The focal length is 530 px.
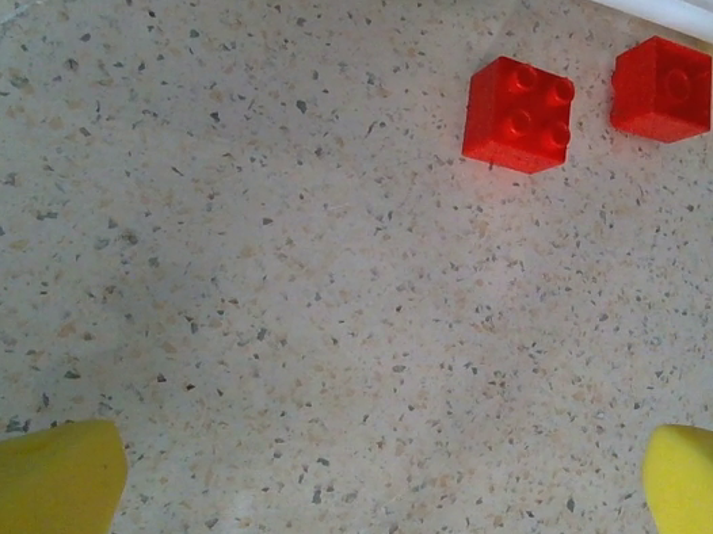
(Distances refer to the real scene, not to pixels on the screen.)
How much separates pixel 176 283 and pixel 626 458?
184 mm

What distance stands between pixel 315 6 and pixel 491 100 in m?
0.067

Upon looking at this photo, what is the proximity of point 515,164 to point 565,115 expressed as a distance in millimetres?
24

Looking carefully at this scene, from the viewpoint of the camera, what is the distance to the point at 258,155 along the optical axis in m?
0.166

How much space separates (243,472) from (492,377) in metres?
0.091

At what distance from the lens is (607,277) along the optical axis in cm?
21.0

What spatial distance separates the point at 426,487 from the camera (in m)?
0.179

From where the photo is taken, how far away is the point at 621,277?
212 millimetres

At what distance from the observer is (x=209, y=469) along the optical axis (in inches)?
6.18

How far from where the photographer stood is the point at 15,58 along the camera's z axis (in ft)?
0.479

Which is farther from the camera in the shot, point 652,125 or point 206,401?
point 652,125

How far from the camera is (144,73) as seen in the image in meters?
0.157

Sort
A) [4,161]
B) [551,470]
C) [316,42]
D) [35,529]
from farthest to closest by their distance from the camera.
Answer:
1. [551,470]
2. [316,42]
3. [4,161]
4. [35,529]

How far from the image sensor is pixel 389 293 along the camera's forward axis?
0.585 feet

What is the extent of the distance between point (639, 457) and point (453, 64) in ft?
0.564

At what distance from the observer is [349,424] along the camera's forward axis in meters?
0.171

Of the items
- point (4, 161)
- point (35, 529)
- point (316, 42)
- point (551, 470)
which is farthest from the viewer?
point (551, 470)

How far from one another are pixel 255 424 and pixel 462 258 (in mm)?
90

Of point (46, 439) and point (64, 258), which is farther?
point (64, 258)

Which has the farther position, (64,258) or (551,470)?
(551,470)

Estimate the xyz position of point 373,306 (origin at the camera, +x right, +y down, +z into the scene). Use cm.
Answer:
(0.6, 1.3, 17.6)

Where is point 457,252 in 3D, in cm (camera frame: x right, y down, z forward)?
(3.6, -0.5, 18.8)

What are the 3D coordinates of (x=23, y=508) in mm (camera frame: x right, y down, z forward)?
(-44, 32, 72)
